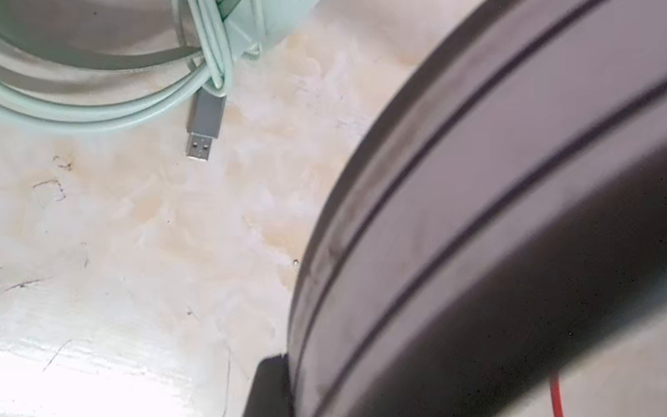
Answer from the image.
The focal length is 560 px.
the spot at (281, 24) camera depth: 237 millimeters
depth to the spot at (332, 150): 346 millimeters
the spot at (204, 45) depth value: 238 millimeters
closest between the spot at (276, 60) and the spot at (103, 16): the spot at (103, 16)
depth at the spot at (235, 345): 344 millimeters
